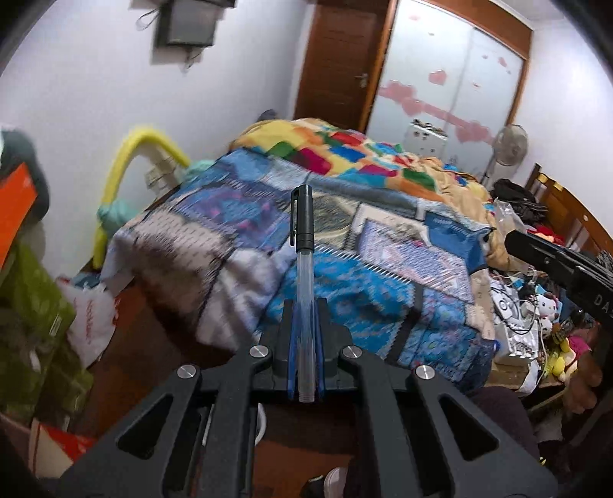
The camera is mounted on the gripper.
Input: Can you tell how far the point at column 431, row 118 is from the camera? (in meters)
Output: 1.83 m
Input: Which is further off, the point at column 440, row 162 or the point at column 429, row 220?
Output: the point at column 440, row 162
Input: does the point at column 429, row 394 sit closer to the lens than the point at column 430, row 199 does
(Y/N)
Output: Y
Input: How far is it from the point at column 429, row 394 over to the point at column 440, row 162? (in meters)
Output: 1.58 m
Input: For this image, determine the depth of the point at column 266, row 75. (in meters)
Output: 1.80 m
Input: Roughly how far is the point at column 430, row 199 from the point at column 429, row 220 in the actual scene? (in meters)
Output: 0.09 m
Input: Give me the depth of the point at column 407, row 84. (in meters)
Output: 1.69 m
